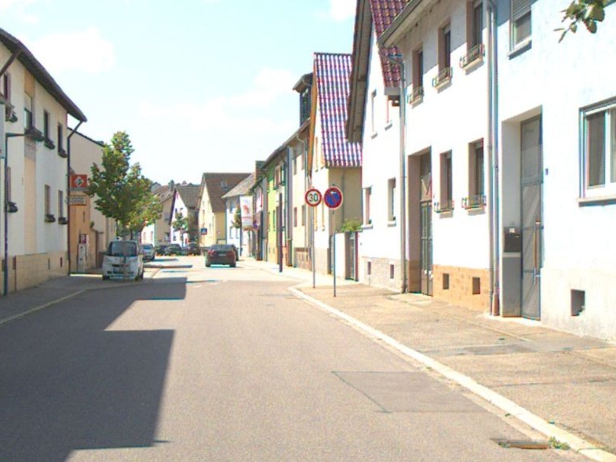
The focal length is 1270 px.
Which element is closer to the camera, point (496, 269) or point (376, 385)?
point (376, 385)

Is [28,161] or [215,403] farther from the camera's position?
[28,161]

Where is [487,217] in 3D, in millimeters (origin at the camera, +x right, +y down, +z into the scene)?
(3595, -251, 25425)

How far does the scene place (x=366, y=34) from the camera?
41.9m

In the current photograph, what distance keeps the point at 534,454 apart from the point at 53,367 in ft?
26.5

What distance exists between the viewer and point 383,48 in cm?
3666

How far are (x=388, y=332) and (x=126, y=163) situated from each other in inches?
1146

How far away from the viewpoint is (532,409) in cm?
1195

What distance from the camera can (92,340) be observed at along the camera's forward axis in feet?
65.3

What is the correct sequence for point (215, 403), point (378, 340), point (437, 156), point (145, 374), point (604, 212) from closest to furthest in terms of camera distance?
1. point (215, 403)
2. point (145, 374)
3. point (604, 212)
4. point (378, 340)
5. point (437, 156)

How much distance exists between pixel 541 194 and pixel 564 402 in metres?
11.2

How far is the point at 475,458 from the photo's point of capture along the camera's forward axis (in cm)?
919

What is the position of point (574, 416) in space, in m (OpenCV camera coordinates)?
(2.35, 1.55, 11.16)

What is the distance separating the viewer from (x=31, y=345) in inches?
765

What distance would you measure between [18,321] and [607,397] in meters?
16.0

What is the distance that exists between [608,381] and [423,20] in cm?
2015

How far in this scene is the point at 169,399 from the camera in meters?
12.3

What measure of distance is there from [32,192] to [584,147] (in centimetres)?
2806

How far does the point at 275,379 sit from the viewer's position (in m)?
14.5

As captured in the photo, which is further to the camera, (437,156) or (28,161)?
(28,161)

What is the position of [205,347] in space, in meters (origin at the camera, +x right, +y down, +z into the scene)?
(-1.48, 1.62, 18.34)

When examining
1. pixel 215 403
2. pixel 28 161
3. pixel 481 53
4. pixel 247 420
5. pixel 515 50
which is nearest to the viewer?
pixel 247 420

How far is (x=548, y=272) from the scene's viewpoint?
21102 mm
